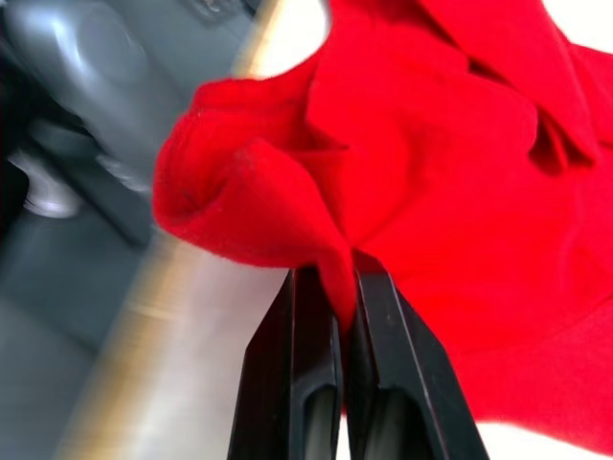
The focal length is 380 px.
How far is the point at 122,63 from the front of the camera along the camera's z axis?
29.1 cm

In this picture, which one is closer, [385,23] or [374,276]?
[374,276]

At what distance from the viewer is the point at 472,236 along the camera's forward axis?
11.7 cm

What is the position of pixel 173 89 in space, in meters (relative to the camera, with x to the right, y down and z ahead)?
(-0.128, -0.131, 0.357)

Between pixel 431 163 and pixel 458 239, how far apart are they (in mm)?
24

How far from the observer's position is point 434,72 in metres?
0.143

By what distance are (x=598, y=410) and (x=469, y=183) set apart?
0.089m

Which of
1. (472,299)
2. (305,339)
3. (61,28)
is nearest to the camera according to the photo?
(305,339)

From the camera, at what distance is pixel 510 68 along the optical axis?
0.493 ft

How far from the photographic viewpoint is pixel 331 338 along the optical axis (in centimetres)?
6.1

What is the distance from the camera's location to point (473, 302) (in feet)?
0.369

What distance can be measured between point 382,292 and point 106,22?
1.002 ft

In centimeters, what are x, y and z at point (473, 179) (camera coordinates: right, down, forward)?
(5.1, -1.4, 11.4)

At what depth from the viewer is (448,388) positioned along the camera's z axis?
0.058 metres

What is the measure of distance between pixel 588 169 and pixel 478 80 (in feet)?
0.202

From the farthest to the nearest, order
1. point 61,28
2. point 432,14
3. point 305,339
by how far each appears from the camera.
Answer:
point 61,28
point 432,14
point 305,339

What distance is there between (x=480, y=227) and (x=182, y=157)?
3.58 inches

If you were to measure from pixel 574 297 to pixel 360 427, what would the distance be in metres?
0.111

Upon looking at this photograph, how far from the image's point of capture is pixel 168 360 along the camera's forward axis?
0.118m

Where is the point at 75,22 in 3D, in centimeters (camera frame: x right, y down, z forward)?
(-16.0, -14.0, 25.5)

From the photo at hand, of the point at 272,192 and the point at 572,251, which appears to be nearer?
the point at 272,192

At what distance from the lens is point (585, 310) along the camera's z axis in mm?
133
